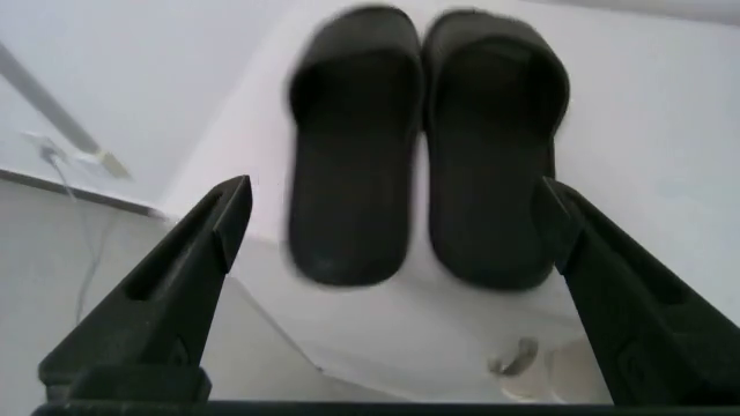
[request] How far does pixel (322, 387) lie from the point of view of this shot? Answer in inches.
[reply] Around 34.9 inches
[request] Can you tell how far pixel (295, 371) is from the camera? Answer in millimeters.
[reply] Around 894 millimeters
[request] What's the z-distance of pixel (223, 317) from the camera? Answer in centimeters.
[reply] Around 94.2 centimeters
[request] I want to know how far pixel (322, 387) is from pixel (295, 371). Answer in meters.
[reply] Around 0.074 meters
